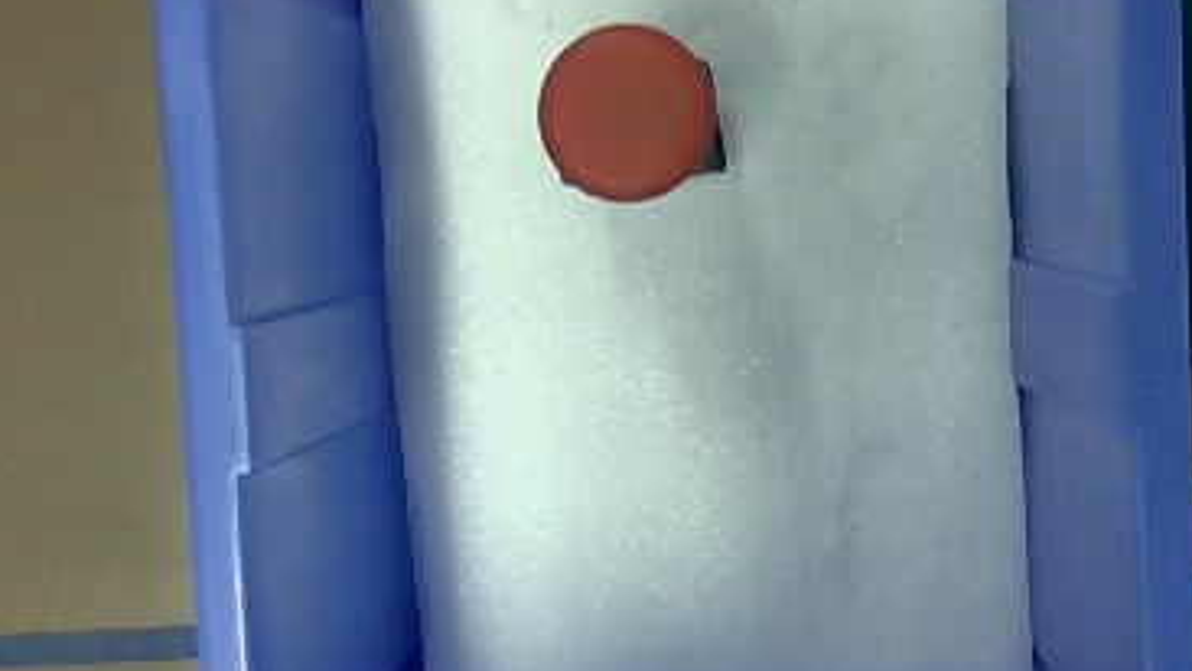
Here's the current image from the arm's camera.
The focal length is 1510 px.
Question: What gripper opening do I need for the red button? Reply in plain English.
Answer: I'd estimate 3.8 cm.

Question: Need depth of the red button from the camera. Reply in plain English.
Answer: Estimated at 32.6 cm.

